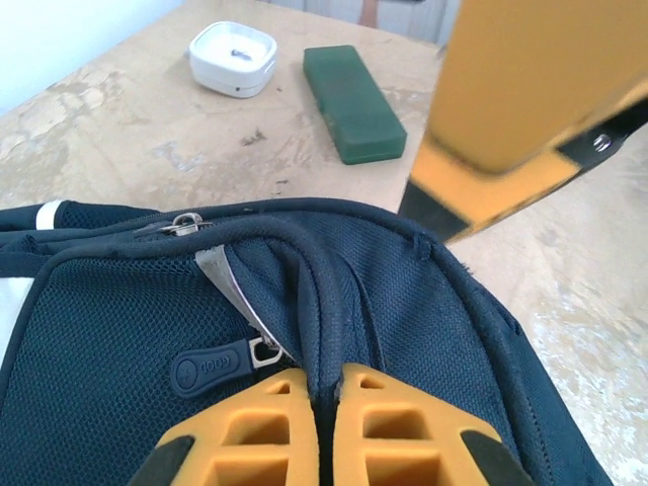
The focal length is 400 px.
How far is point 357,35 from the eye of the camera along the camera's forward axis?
0.584 metres

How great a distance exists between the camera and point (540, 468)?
0.295 feet

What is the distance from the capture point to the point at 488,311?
0.340 ft

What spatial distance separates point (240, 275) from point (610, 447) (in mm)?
290

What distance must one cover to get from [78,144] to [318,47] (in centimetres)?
34.0

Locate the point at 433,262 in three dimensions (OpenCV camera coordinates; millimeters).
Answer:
(33, 6, 115)

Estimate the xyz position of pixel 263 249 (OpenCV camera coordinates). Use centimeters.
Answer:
(-1.5, 0.2, 10.4)

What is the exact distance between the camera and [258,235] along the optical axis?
10.3cm

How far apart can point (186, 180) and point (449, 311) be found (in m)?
0.333

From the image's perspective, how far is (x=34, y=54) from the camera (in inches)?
19.24

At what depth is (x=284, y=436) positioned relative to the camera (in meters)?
0.072

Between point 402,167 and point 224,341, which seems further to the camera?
point 402,167

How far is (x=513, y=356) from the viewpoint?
100mm

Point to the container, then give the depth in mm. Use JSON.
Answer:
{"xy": [233, 58], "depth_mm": 465}

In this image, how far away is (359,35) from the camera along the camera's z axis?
585 mm

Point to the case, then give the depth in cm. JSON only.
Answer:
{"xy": [351, 102], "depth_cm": 43.5}

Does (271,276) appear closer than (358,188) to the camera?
Yes

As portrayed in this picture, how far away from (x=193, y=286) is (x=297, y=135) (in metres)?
0.351

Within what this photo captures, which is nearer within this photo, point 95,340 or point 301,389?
point 301,389
